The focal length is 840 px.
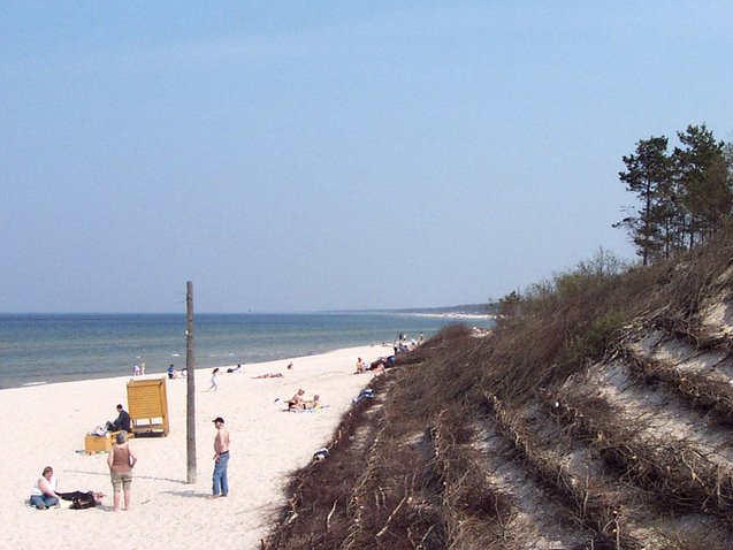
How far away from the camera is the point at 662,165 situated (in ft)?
114

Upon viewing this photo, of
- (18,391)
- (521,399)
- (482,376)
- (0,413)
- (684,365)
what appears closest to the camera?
(684,365)

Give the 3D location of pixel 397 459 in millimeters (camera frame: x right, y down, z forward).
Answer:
(510, 2993, 13567)

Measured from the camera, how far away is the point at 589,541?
8038 millimetres

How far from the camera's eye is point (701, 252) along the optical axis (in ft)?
50.8

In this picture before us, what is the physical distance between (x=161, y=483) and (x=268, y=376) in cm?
2259

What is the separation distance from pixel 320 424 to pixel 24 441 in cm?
738

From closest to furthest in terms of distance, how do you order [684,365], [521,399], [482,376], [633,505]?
1. [633,505]
2. [684,365]
3. [521,399]
4. [482,376]

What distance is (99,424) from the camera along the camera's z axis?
2434 cm

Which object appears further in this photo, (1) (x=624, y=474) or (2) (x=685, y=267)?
(2) (x=685, y=267)

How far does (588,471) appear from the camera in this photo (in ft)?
32.8

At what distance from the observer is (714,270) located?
13.4 meters

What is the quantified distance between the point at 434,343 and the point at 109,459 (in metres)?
25.7

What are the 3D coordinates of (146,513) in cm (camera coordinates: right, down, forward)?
(-359, 392, 1392)

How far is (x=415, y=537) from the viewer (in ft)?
30.5

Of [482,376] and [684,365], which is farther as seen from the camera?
[482,376]

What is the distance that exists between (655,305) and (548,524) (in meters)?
6.27

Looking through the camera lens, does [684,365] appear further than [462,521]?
Yes

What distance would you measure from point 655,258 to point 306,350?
41121 mm

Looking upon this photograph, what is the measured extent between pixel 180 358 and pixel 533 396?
4964 centimetres

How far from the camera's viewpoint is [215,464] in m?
14.4

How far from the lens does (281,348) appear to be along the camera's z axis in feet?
243

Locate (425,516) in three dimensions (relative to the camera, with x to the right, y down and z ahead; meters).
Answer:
(0.70, 2.86, 9.90)
